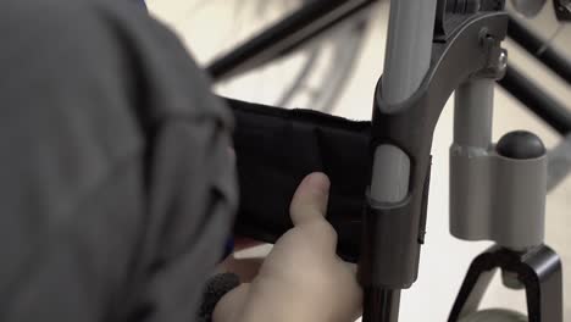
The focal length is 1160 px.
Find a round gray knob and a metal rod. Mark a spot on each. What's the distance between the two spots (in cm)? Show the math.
Round gray knob: pixel (521, 145), depth ≈ 67.5 cm
Metal rod: pixel (474, 114), depth ≈ 68.6 cm
Offset in the image plane ≈ 3.2 cm
Depth offset = 68.6 - 67.5 = 1.1 cm
Total distance = √(offset in the image plane² + depth offset²) = √(3.2² + 1.1²) = 3.4 cm
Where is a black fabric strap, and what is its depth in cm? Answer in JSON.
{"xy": [294, 159], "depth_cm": 64.8}
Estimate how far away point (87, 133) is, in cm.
36.1
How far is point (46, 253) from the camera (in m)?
0.359
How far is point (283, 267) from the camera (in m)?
0.603
